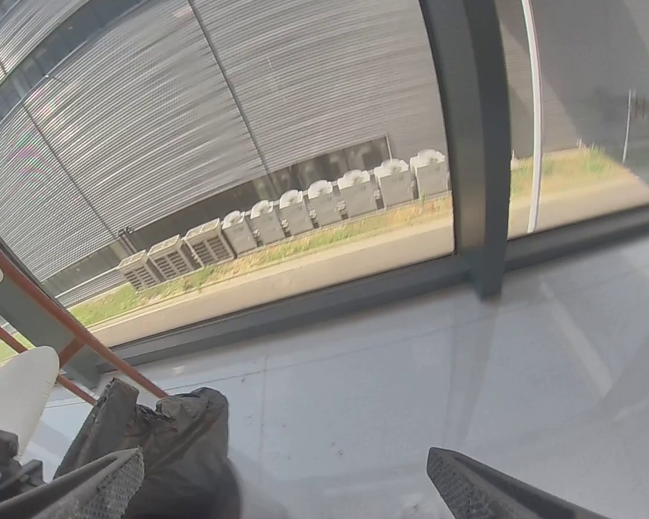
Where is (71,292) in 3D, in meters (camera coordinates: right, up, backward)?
(-0.928, -0.091, -0.886)

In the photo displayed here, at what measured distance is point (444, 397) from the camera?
0.625 m

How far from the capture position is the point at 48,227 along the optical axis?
738 millimetres

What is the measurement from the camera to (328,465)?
0.564 metres

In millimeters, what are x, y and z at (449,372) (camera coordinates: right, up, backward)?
(305, -259, -673)

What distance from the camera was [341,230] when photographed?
860 mm

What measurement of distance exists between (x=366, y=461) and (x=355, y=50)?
2.889 ft

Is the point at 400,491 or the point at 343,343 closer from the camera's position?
the point at 400,491

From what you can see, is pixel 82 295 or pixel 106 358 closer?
pixel 106 358

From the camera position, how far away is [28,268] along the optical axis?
804 mm

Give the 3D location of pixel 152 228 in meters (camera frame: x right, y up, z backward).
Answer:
(-0.491, 0.102, -0.796)

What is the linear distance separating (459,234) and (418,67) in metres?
0.461

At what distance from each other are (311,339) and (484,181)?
0.612 metres

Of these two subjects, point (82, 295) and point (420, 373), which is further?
point (82, 295)

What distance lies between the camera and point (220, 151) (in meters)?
0.707

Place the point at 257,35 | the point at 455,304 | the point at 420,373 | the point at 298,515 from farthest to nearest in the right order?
the point at 455,304 > the point at 420,373 > the point at 257,35 > the point at 298,515

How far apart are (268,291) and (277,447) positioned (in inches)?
19.00

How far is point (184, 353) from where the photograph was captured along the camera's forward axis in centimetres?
95.5

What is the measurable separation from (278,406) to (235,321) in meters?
0.347

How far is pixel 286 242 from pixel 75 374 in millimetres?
1004

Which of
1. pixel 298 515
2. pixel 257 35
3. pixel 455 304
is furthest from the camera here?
pixel 455 304

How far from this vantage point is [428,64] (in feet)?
2.070

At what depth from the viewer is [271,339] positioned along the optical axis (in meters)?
0.916
